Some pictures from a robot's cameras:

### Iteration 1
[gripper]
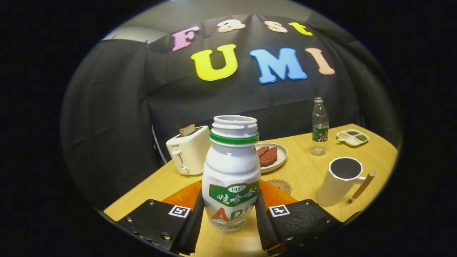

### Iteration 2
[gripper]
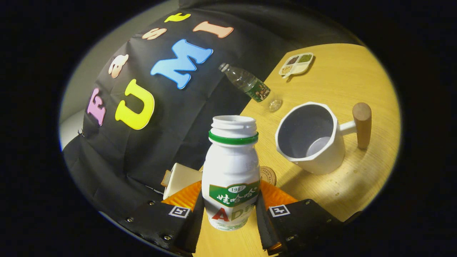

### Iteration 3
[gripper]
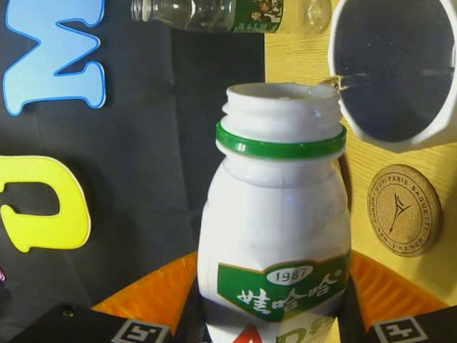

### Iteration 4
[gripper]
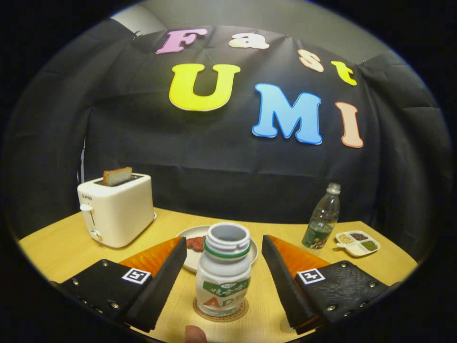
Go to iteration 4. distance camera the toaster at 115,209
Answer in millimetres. 260 millimetres
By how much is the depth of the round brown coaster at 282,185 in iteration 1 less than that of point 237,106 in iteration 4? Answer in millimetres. 333 millimetres
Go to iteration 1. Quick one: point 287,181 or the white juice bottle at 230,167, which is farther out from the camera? Point 287,181
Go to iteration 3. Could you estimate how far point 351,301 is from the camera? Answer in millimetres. 97 millimetres
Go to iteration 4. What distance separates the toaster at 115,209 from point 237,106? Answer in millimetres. 572 millimetres
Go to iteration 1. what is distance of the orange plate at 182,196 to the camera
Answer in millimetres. 91 millimetres
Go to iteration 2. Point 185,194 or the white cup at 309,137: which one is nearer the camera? Point 185,194
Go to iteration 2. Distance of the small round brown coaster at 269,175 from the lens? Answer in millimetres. 229 millimetres
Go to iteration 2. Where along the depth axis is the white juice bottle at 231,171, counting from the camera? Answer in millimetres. 86 millimetres
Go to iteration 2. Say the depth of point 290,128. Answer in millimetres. 139 millimetres
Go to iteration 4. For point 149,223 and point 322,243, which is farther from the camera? Point 149,223
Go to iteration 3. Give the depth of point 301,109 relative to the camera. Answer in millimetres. 79 millimetres
